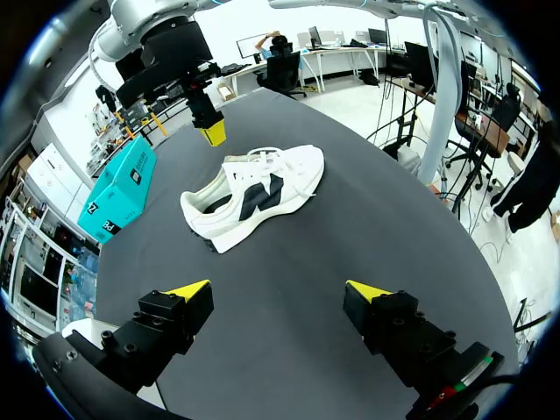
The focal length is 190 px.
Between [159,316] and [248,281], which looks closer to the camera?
[159,316]

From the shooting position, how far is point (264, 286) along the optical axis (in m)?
0.272

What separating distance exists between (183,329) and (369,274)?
0.255 meters

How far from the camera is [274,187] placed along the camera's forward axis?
1.002ft

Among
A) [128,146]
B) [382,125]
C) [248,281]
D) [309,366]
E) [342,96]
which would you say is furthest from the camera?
[342,96]

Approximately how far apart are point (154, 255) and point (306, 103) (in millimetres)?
2734

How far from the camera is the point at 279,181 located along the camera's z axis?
1.004 feet

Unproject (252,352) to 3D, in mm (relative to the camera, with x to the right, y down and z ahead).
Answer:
(-40, 209, 210)

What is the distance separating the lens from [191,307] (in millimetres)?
76

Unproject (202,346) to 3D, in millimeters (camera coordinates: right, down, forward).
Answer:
(-129, 226, 224)

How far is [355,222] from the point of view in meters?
0.298

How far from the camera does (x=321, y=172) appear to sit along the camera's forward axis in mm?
329

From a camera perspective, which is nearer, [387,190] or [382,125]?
[387,190]

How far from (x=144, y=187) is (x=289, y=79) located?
2342mm

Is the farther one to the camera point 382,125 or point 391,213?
point 382,125

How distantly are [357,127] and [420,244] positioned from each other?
6.181 feet

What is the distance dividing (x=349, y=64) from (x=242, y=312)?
4.528 meters

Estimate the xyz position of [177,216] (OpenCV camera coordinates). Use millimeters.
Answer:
(-264, 15, 426)

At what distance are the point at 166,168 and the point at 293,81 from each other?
2.277 m

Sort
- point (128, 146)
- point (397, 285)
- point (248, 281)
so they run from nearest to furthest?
point (397, 285) < point (248, 281) < point (128, 146)

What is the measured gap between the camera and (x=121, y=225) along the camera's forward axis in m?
0.474

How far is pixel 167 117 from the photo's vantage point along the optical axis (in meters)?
2.548

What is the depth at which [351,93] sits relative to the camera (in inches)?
93.86
